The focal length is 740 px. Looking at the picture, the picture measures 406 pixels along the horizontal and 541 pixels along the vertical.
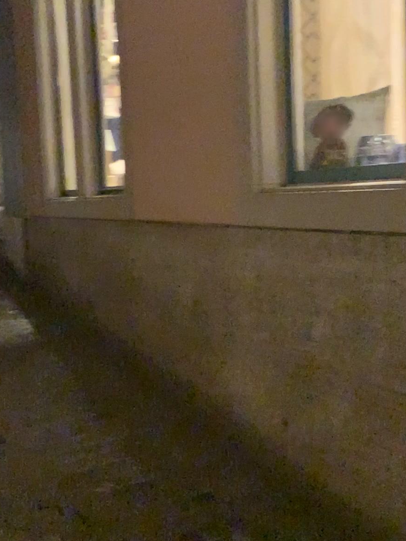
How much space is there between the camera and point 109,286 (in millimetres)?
4738

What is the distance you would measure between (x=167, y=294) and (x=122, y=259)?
65cm

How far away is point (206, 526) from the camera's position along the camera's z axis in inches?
104

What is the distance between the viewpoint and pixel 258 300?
309cm

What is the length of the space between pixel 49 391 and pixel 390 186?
7.69ft

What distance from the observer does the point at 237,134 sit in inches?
125

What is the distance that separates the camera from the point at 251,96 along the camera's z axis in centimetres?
309

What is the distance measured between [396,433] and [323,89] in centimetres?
153

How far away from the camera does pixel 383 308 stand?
7.75ft

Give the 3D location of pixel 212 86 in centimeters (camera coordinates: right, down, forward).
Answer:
(5, -85, 338)

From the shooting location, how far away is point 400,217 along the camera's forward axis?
2.27 meters

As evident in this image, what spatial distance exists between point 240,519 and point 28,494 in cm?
83

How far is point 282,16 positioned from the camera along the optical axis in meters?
3.06

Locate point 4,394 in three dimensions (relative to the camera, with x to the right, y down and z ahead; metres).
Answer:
(-1.04, 0.65, 3.94)

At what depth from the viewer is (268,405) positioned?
9.90 feet

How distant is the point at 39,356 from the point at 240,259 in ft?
6.10

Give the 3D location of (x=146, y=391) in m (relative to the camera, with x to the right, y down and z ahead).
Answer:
(-0.30, 0.64, 3.96)
